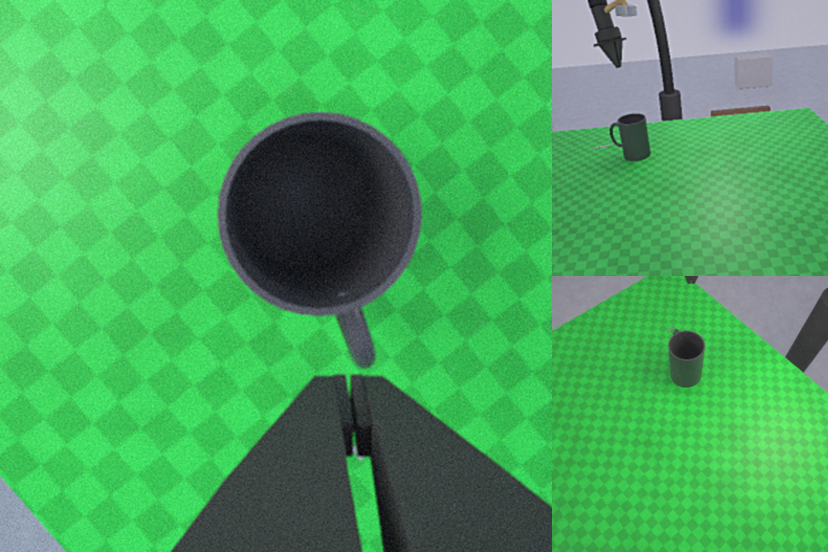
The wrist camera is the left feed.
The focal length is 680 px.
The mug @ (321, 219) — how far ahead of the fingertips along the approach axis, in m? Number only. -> 0.233
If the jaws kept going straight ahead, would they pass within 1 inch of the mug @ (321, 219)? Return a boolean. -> false
